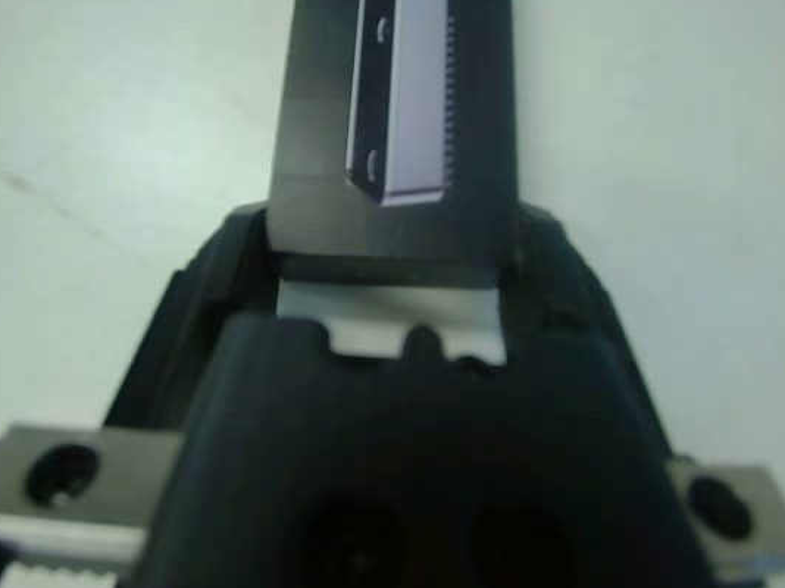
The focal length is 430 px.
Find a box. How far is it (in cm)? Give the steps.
Location: (394, 185)
Endpoints: (284, 88), (512, 88)
Size in pixels = 512 - 284 = 228 px
Actual size: about 5.2 cm
Depth = focal length * actual size / size in pixels = 430 * 5.2 / 228 = 9.8 cm
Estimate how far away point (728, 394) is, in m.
0.122
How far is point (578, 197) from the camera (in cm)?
13.1
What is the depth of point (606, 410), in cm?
5.1
